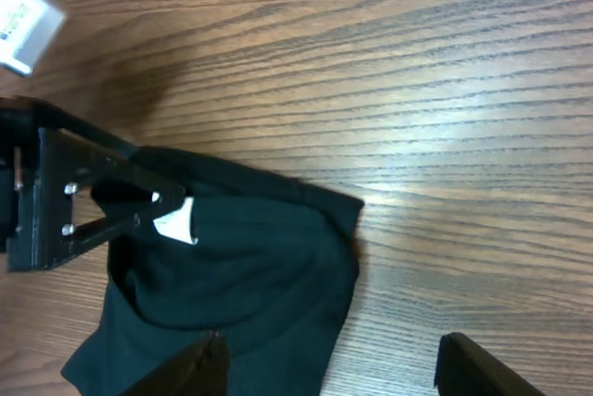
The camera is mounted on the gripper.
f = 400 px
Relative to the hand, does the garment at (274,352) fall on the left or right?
Left
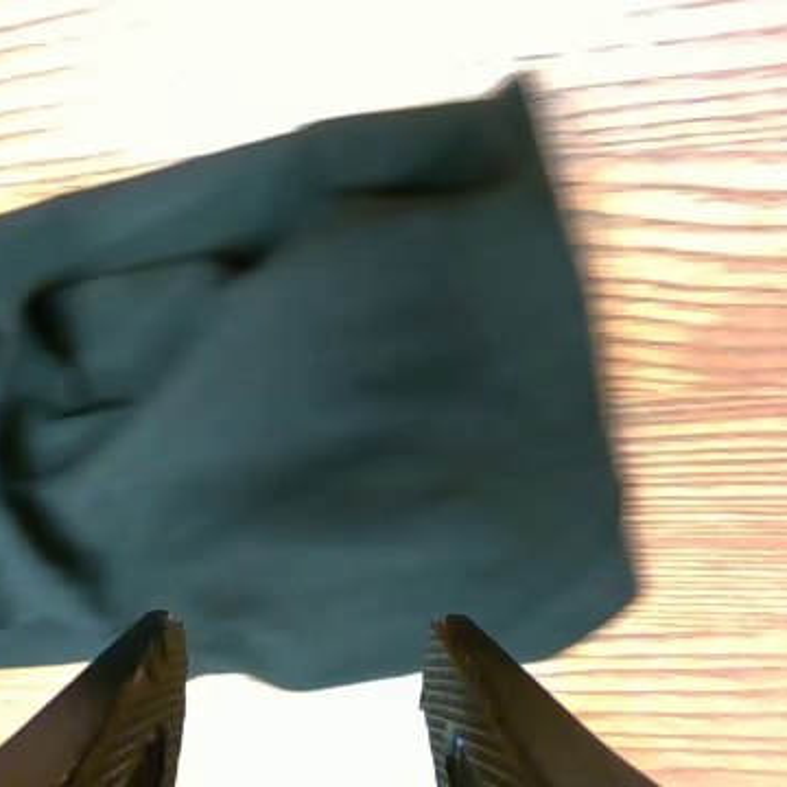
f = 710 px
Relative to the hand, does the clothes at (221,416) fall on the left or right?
Left
